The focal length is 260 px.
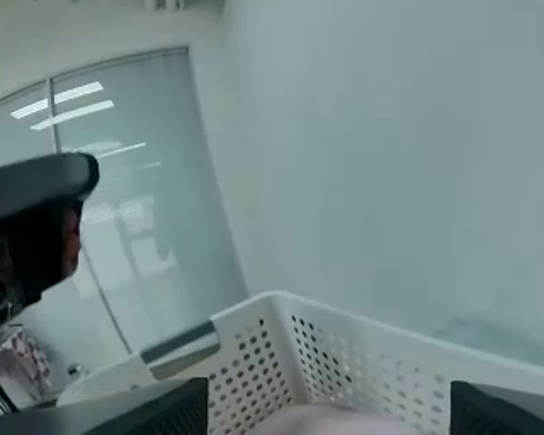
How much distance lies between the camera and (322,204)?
1.016 m

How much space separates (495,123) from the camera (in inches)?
12.77

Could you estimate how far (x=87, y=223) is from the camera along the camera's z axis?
5.636 ft

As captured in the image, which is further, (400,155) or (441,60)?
(400,155)

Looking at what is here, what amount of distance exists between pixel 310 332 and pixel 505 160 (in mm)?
419

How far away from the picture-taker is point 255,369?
0.905 ft

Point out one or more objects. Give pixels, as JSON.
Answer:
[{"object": "basket wall", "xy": [320, 366]}]

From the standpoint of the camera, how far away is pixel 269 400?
0.913ft

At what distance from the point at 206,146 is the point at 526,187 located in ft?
6.267

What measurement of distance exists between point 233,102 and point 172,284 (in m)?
1.433

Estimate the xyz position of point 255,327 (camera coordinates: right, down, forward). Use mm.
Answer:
(-22, 126, 283)

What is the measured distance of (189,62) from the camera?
1.822 meters

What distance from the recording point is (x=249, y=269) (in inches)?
79.97

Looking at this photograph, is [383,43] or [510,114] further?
[383,43]

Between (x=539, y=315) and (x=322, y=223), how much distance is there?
2.725ft

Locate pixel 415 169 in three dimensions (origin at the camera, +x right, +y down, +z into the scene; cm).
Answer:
(32.1, -11.9, 52.7)

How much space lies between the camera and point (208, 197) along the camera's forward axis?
195.0 cm

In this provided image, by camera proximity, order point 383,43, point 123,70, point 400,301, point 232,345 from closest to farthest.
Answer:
point 232,345 → point 383,43 → point 400,301 → point 123,70
